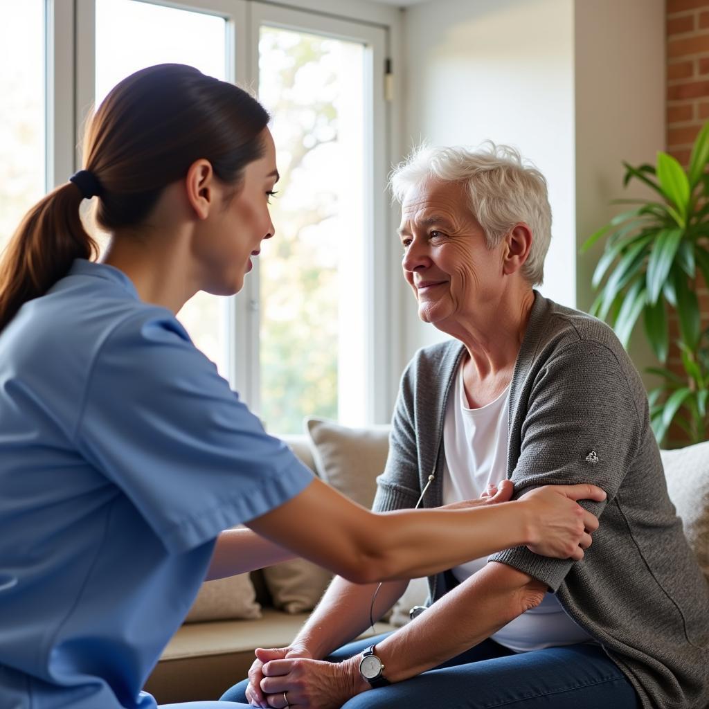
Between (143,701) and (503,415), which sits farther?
(503,415)

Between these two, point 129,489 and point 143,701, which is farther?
point 143,701

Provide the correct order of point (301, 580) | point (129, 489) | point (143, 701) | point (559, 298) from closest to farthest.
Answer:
1. point (129, 489)
2. point (143, 701)
3. point (301, 580)
4. point (559, 298)

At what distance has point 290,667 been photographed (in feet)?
5.32

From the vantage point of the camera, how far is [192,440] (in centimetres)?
103

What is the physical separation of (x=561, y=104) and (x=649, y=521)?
2.16m

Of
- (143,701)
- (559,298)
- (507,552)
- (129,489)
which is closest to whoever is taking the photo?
(129,489)

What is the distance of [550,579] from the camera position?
156 cm

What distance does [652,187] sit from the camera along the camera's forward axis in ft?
11.5

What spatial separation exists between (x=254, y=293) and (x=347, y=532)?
2.64 metres

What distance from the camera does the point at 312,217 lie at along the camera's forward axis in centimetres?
438

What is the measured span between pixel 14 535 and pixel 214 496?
220mm

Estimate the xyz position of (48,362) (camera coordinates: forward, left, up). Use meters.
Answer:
(1.04, 0.32, -0.01)

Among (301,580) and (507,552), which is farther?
(301,580)

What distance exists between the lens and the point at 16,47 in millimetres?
3209

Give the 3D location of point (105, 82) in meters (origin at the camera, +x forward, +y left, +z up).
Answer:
(3.38, 0.85, 0.93)

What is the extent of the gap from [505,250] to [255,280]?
1944mm

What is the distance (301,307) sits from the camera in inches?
196

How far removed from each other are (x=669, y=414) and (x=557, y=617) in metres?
1.77

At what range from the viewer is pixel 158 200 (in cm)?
123

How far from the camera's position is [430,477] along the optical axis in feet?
6.21

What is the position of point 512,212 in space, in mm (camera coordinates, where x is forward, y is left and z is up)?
(1864, -297, 267)

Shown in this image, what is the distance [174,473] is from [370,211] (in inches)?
125
